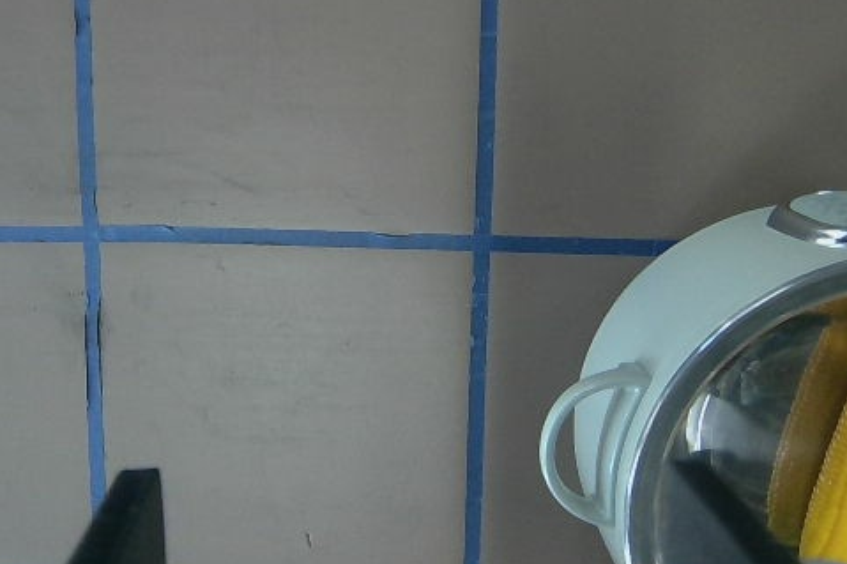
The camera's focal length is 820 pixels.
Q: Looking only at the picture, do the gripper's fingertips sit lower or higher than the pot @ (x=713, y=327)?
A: lower
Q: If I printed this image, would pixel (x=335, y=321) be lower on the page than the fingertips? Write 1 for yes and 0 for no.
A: 0
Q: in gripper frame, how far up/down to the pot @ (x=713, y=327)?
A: down 21 mm
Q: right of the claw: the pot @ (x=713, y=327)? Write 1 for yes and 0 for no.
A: 1
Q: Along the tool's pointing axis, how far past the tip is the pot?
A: 187 mm
